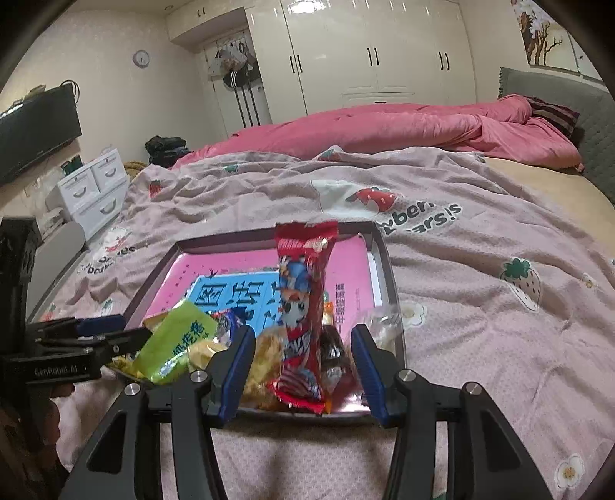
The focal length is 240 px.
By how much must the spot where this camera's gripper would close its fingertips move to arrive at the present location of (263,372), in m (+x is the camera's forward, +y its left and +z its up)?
(0.016, 0.029, -0.032)

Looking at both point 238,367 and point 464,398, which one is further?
point 238,367

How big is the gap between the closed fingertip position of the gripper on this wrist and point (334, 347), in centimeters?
2.7

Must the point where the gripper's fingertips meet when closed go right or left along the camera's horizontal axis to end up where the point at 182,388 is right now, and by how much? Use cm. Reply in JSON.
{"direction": "left", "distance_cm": 4.3}

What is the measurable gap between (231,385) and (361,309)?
0.161 metres

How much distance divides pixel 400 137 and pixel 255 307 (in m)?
0.638

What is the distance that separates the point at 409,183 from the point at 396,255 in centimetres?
19.5

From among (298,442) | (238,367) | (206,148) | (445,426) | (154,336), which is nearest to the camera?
(238,367)

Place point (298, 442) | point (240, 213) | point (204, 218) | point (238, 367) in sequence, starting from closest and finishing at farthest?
point (238, 367) < point (298, 442) < point (240, 213) < point (204, 218)

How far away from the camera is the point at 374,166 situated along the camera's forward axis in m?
0.455

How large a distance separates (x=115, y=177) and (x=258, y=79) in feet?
7.476

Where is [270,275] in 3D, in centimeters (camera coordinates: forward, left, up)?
(27.8, 4.1, -0.8)

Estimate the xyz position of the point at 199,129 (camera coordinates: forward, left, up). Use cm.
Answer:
(238.4, 132.0, 175.9)

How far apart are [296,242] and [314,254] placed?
12 mm

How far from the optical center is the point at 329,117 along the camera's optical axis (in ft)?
2.374

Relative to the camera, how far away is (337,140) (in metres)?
0.584

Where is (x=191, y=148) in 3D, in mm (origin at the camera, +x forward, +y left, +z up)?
(2303, 1331, 1430)

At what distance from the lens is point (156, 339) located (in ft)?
0.543

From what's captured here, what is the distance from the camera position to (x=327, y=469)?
0.383 ft

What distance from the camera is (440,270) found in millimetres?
226

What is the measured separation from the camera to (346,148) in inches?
23.08

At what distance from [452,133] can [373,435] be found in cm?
85.6

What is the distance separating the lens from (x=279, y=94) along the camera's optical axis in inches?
78.01

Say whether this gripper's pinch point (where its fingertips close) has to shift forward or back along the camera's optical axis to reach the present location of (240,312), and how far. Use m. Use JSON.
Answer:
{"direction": "forward", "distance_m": 0.108}

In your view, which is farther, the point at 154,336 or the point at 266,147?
the point at 266,147

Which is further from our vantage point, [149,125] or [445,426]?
[149,125]

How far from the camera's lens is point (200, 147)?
2459 millimetres
